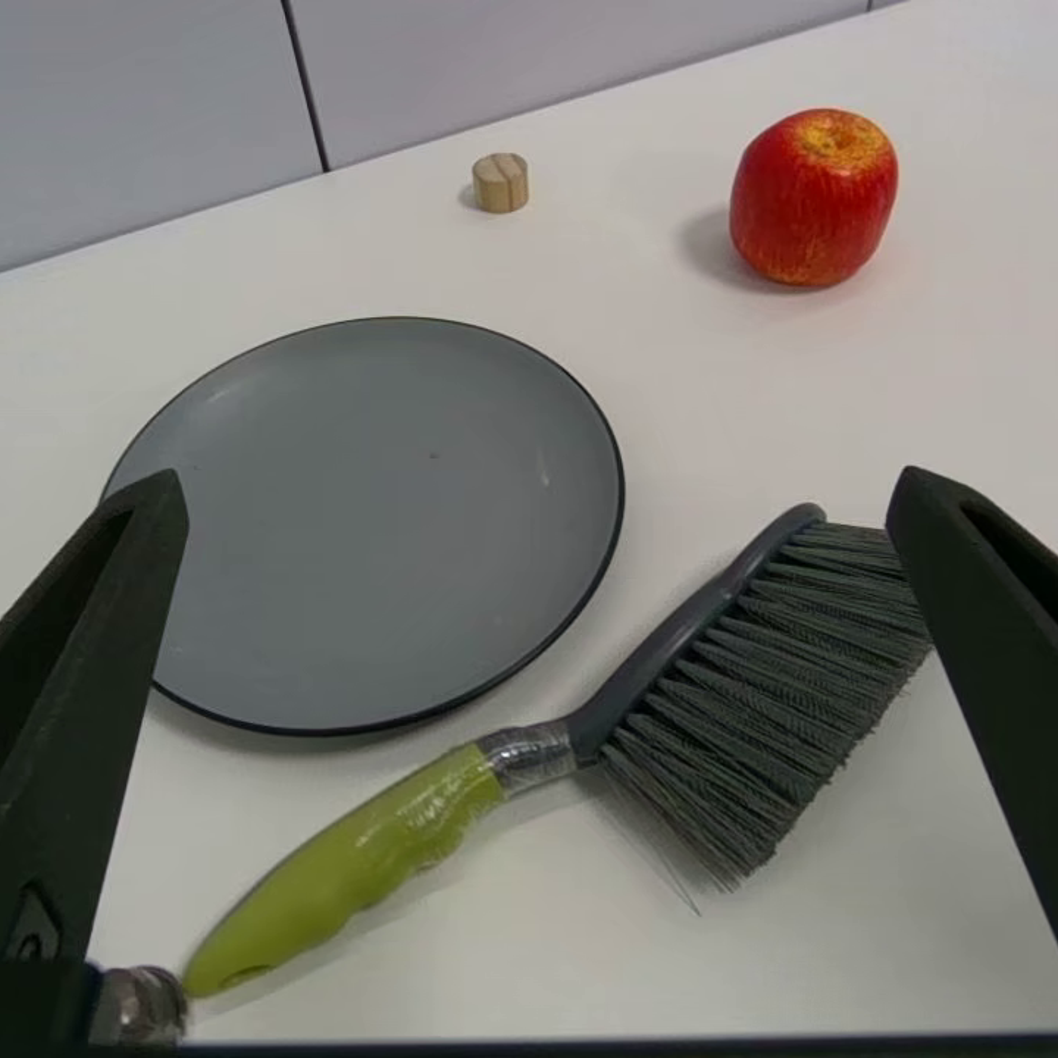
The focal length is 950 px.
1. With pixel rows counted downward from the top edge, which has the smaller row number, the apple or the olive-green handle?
the apple
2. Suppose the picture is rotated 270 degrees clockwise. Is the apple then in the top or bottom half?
top
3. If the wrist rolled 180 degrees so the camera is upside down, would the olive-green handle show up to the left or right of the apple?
right
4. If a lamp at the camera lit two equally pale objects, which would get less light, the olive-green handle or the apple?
the apple
